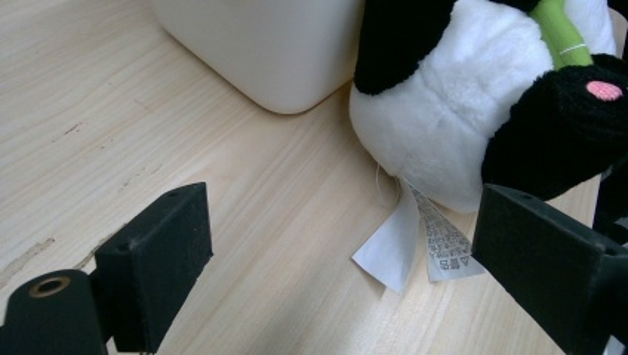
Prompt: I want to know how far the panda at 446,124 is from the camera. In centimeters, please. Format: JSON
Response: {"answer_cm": 17.3}

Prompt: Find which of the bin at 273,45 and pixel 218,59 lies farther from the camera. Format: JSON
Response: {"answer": "pixel 218,59"}

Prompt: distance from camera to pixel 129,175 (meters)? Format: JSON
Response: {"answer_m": 0.206}

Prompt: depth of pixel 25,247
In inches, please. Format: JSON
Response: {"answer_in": 6.9}

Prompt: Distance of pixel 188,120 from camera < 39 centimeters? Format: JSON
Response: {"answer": true}

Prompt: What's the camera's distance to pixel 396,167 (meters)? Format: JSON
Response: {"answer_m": 0.207}

